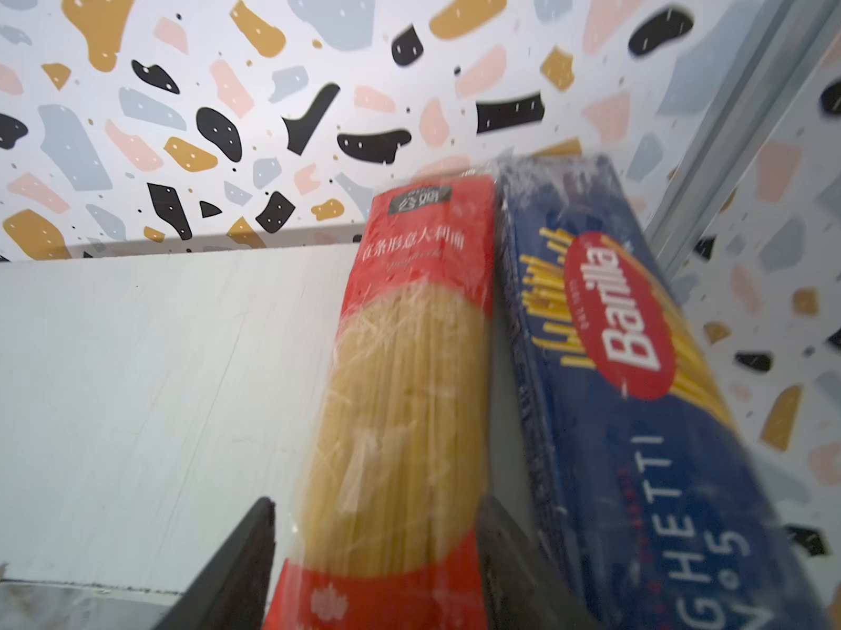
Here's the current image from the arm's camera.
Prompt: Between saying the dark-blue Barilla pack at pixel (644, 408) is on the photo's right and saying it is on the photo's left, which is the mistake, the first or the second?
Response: the second

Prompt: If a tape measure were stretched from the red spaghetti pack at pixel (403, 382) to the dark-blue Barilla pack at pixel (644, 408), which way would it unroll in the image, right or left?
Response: right

